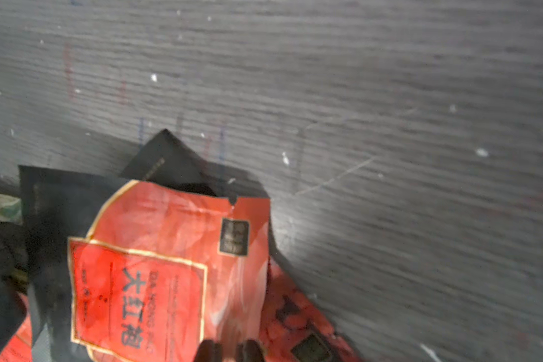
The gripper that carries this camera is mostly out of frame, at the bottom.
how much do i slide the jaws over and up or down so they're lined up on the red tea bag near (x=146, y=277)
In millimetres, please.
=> It needs 28 mm left and 15 mm up.
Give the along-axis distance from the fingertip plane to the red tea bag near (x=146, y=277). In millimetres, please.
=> Close to 12 mm.
